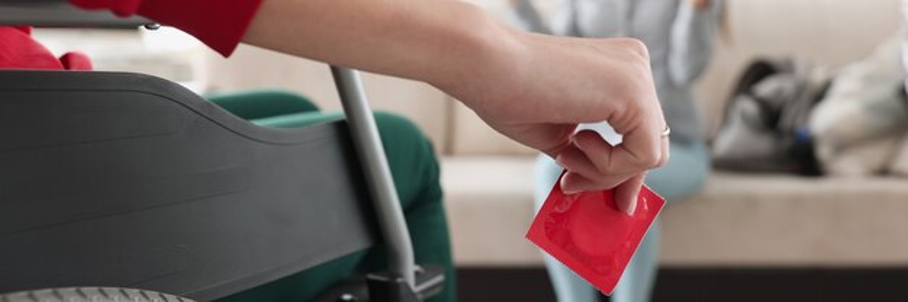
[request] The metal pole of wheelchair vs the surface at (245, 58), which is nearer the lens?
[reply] The metal pole of wheelchair.
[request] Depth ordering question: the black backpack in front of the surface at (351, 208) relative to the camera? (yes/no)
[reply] No.
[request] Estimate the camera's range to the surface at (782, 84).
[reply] ~3.87 metres.
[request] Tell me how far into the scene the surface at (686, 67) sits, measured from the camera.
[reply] ~3.64 metres.
